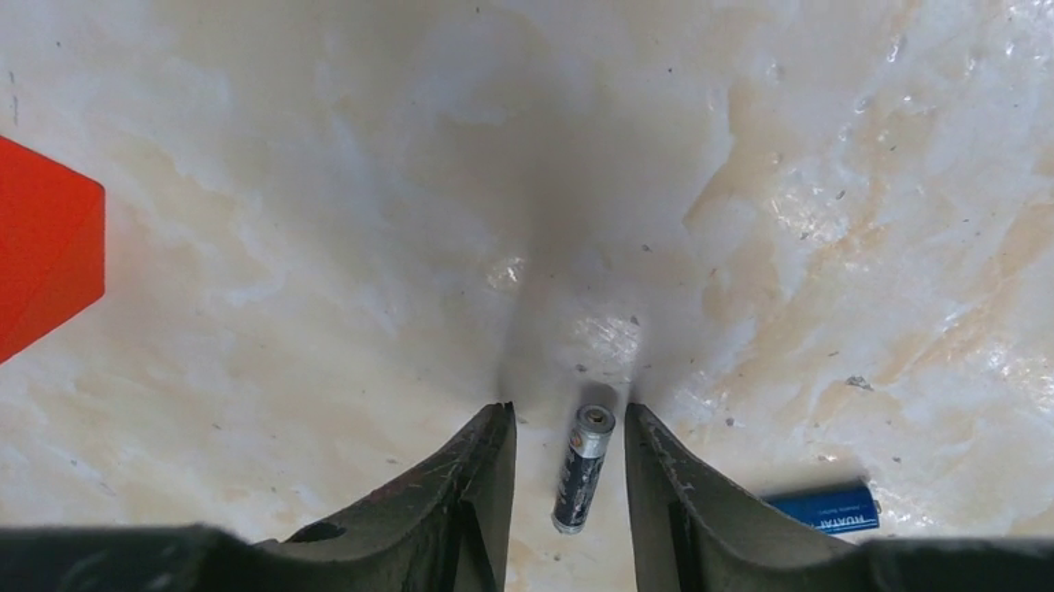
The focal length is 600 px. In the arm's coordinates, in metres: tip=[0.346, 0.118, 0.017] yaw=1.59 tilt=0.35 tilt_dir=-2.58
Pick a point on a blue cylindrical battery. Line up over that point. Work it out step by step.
Blue cylindrical battery: at (840, 510)
Spot straight below the gripper: (567, 407)
Gap right in the image ≈ 0.072 m
Gap up in the image ≈ -0.019 m
Image right, in the arm's axes = (cos(yaw), sin(yaw)) = (cos(1.59), sin(1.59)) = (-0.019, 1.000)
Image up, in the arm's axes = (-sin(yaw), cos(yaw)) = (-1.000, -0.019)
Move = gap right × image right + gap up × image up = 0.072 × (-0.019, 1.000) + (-0.019) × (-1.000, -0.019) = (0.018, 0.072) m
New position = tip + move = (0.346, 0.118) + (0.018, 0.072) = (0.364, 0.190) m
Distance to move = √(0.018² + 0.072²) = 0.074 m
Already lined up (within 0.02 m)? 0.074 ≥ 0.02, so no
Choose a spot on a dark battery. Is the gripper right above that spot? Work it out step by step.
Dark battery: at (595, 421)
Spot straight below the gripper: (567, 407)
Gap right in the image ≈ 0.008 m
Gap up in the image ≈ -0.001 m
Image right, in the arm's axes = (cos(yaw), sin(yaw)) = (cos(1.59), sin(1.59)) = (-0.019, 1.000)
Image up, in the arm's axes = (-sin(yaw), cos(yaw)) = (-1.000, -0.019)
Move = gap right × image right + gap up × image up = 0.008 × (-0.019, 1.000) + (-0.001) × (-1.000, -0.019) = (0.001, 0.008) m
New position = tip + move = (0.346, 0.118) + (0.001, 0.008) = (0.347, 0.126) m
Distance to move = √(0.001² + 0.008²) = 0.008 m
Lined up (within 0.02 m)? 0.008 < 0.02, so yes
